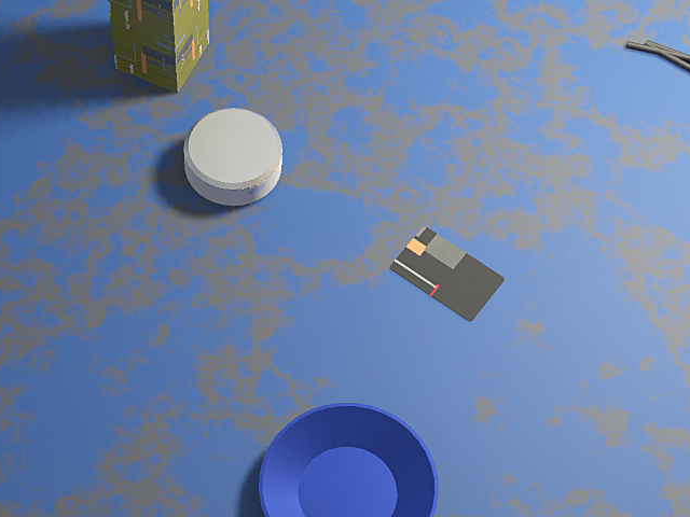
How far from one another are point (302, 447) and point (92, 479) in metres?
0.167

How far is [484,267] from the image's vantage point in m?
1.340

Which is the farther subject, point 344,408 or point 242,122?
point 242,122

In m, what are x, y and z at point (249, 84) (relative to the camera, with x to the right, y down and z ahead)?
(-0.087, -0.159, 1.422)

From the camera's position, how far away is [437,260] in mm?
1341

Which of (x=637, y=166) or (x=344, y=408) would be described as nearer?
(x=344, y=408)

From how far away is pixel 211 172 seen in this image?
52.40 inches

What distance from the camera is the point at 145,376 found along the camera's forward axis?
1271 mm

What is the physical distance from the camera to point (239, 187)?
1.329 metres

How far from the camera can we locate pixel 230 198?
4.402ft

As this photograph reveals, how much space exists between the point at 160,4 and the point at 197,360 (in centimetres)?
30.1

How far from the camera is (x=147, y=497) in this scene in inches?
48.03

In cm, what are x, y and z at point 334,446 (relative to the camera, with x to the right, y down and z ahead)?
(-0.8, 15.1, 124.5)

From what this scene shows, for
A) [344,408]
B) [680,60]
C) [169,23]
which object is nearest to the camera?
[344,408]

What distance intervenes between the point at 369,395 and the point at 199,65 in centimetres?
36.3

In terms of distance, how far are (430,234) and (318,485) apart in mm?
255

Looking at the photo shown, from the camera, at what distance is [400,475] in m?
1.234
